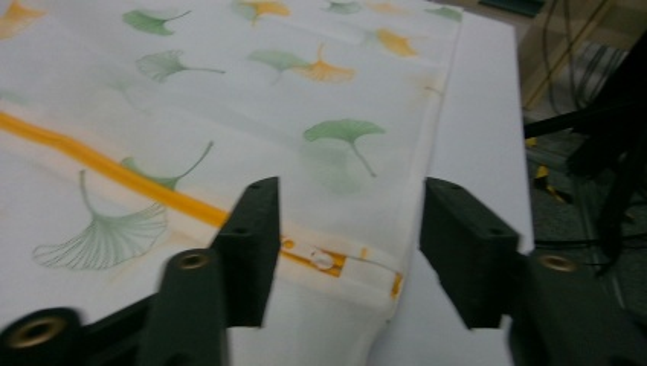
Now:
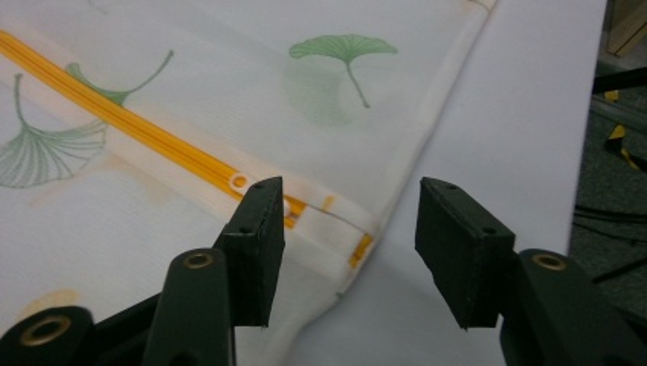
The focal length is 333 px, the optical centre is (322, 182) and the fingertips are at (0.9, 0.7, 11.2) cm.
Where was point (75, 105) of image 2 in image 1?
[134, 193]
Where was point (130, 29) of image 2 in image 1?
[170, 125]
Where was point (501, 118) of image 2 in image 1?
[468, 175]
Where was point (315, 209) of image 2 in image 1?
[354, 259]
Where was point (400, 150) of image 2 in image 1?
[405, 207]
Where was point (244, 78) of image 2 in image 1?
[272, 160]
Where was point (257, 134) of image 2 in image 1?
[291, 205]
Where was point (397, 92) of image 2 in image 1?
[392, 163]
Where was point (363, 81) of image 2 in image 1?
[367, 156]
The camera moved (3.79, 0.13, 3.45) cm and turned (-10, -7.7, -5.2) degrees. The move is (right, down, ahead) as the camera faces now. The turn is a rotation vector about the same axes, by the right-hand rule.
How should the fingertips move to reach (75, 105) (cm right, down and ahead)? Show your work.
Same point in image 1: (134, 193)
Lens distortion: small
Corrected for the turn = (134, 193) rotated by (10, 7.7, 5.2) degrees = (190, 121)
Parallax in x = 190 - 75 = 115 px
Pixels from centre = 190 - 322 = -132 px
Depth = (focal length × move right - pixels from centre × move ahead) / parallax = (333 × 3.79 - (-132) × 3.45) / 115 = (1262.07 - (-455.4)) / 115 = 1717.47 / 115 = 14.9 cm
Right of the camera ≈ -11.2 cm
Down from the camera ≈ -3.5 cm
From the fingertips = (right, down, depth) - fingertips = (-11.2, -3.5, 14.9) - (0.9, 0.7, 11.2) = (-12.1, -4.2, 3.7) cm
Between the fingers? no
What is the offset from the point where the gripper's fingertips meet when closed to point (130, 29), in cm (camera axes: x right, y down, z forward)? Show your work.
Same point in image 1: (170, 125)
Lens distortion: small
Corrected for the turn = (170, 125) rotated by (10, 7.7, 5.2) degrees = (224, 55)
Parallax in x = 224 - 130 = 94 px
Pixels from centre = 224 - 322 = -98 px
Depth = (focal length × move right - pixels from centre × move ahead) / parallax = (333 × 3.79 - (-98) × 3.45) / 94 = (1262.07 - (-338.1)) / 94 = 1600.17 / 94 = 17.0 cm
Right of the camera = (x - centre x) × depth / focal length = (130 - 322) × 17.0 / 333 = -9.8 cm
Down from the camera = (y - centre y) × depth / focal length = (29 - 182) × 17.0 / 333 = -7.8 cm
From the fingertips = (right, down, depth) - fingertips = (-9.8, -7.8, 17.0) - (0.9, 0.7, 11.2) = (-10.7, -8.5, 5.8) cm
Between the fingers? no
